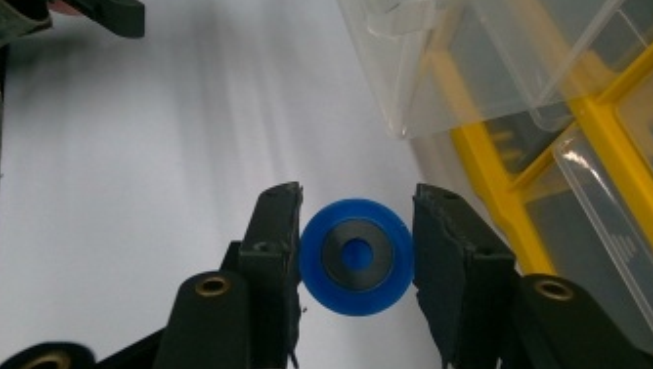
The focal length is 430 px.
closer to camera: the point located at (487, 40) or pixel (180, 88)? the point located at (487, 40)
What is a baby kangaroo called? A joey.
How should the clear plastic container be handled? Gently, to avoid cracking it.
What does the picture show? A black two-fingered gripper holds a round blue object with a dark ring over a white surface, beside a clear plastic container and a yellow-framed organizer.
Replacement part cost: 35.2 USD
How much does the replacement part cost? The replacement part costs 35.2 USD.
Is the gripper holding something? Yes, it is.
